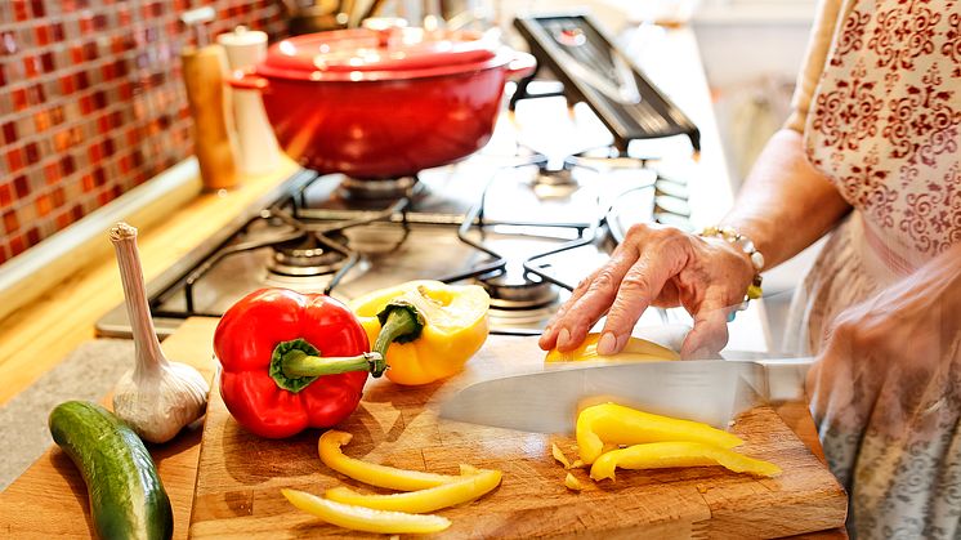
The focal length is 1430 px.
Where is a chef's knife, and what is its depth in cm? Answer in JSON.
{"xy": [629, 389], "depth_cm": 94.5}
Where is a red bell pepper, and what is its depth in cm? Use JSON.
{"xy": [291, 361], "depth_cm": 91.4}
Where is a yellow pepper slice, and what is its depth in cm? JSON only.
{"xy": [678, 459], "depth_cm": 89.4}
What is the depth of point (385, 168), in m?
1.278
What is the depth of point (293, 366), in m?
0.911
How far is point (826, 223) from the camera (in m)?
1.182
